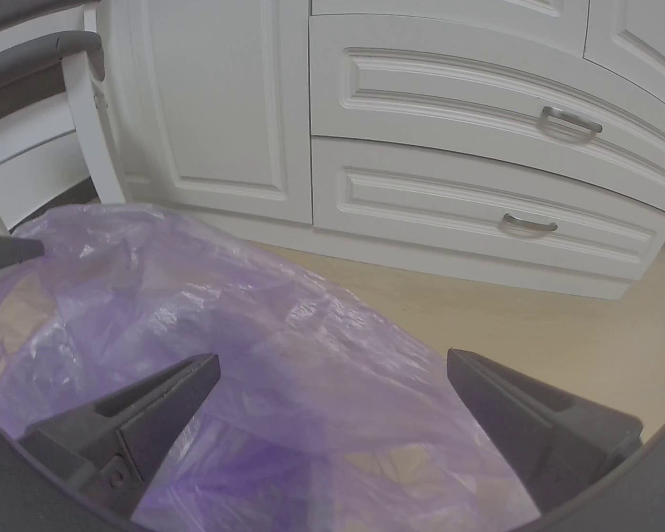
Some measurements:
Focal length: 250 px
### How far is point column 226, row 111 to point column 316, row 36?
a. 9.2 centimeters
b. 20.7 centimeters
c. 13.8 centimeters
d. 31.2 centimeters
b

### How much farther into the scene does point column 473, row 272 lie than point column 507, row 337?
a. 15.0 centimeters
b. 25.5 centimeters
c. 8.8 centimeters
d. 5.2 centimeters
c

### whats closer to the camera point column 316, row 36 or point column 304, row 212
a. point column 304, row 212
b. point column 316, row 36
b

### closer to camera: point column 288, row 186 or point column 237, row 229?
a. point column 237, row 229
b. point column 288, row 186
b

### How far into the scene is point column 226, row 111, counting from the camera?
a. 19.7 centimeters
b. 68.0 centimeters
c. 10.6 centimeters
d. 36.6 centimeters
d

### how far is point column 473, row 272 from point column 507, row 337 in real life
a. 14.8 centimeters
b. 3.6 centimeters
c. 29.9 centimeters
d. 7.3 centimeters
a

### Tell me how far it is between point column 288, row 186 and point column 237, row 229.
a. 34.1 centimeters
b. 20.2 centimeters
b

